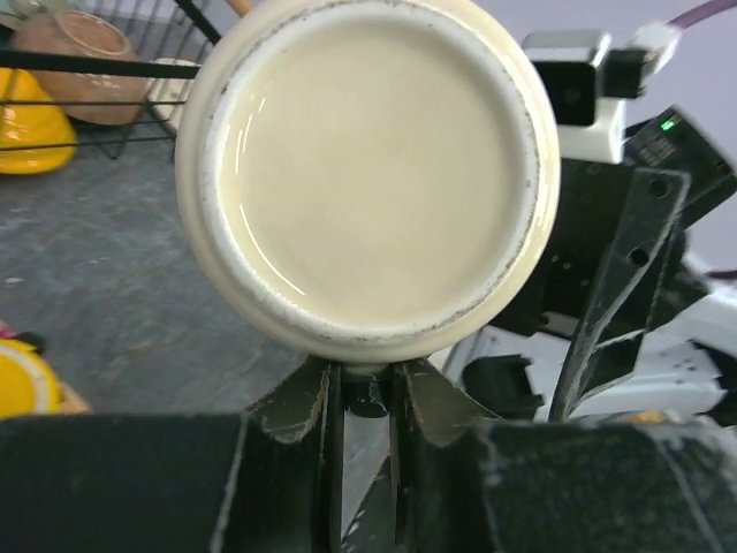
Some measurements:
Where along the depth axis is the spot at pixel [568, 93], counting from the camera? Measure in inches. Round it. approx. 9 inches
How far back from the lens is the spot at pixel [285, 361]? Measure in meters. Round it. approx. 0.49 meters
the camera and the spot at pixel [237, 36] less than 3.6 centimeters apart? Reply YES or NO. NO
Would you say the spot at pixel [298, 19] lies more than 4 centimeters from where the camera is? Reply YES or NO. YES
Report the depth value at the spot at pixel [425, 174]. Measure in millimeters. approx. 92 millimeters
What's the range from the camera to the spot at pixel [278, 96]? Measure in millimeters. approx. 88 millimeters
